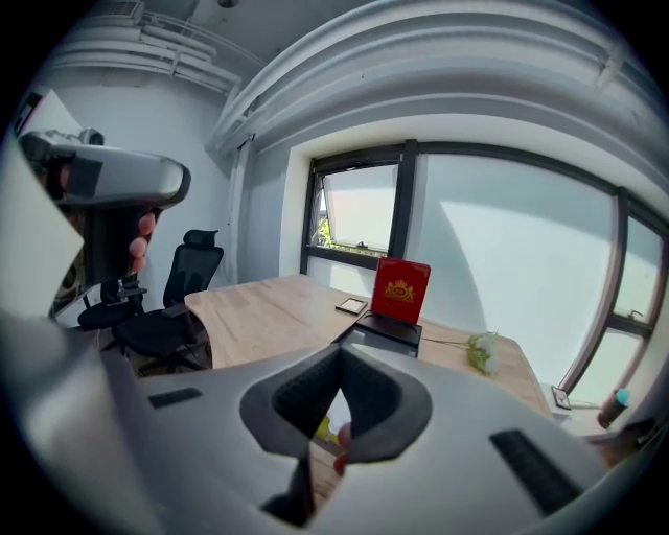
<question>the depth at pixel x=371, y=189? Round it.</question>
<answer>127 centimeters.</answer>
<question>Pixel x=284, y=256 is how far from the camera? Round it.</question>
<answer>139 centimeters.</answer>
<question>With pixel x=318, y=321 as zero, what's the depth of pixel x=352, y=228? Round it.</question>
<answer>88 centimeters.</answer>
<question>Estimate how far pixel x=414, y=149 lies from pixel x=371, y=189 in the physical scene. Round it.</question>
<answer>48 centimeters.</answer>
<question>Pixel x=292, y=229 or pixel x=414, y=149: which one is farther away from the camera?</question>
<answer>Pixel x=292, y=229.</answer>
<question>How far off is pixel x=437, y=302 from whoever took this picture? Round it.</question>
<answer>97 centimeters.</answer>
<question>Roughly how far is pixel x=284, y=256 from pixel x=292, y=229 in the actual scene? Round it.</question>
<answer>26 centimeters.</answer>
